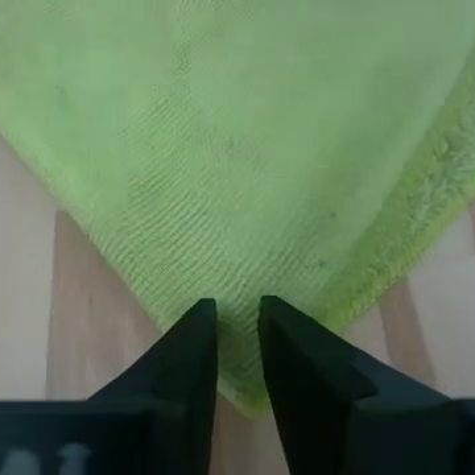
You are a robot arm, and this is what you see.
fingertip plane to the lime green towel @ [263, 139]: 3.4 cm.
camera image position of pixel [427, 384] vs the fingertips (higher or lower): Lower.
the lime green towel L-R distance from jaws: 1.0 cm right.
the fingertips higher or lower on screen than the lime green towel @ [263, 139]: Lower.
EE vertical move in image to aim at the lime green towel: Up.
